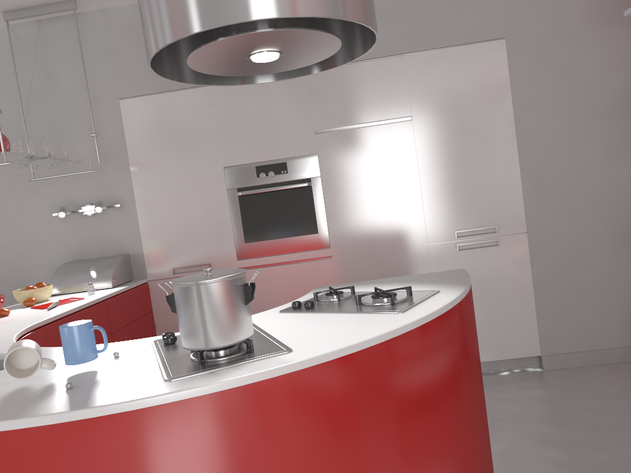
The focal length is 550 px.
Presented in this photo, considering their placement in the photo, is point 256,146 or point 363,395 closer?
point 363,395

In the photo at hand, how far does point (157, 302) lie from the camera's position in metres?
3.54

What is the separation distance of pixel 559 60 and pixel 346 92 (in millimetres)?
1275

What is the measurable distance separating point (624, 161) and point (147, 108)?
2.93 m

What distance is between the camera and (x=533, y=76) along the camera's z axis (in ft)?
10.7

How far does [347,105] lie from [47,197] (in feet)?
6.63

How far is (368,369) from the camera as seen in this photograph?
52.1 inches

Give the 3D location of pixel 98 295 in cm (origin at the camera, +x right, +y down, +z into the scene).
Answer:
(-117, 32, 295)

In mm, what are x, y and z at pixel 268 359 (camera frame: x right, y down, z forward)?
(-109, 286, 1265)

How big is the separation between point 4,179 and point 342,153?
7.22 feet

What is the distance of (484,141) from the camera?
3304 mm

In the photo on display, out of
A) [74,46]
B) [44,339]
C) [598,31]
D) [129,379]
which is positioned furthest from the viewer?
[74,46]

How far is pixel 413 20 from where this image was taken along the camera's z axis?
3282 millimetres

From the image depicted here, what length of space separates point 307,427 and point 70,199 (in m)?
2.86

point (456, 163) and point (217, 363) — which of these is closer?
point (217, 363)

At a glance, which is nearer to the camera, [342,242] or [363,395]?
[363,395]

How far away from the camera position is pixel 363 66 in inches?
131

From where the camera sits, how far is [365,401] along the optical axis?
1.31 m

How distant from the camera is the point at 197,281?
1.26m

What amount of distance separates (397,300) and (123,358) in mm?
805

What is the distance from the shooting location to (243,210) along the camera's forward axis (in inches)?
136

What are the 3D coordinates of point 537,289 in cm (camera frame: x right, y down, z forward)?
(136, 32, 335)

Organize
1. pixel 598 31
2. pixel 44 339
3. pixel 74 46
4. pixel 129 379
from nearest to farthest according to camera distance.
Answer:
1. pixel 129 379
2. pixel 44 339
3. pixel 598 31
4. pixel 74 46
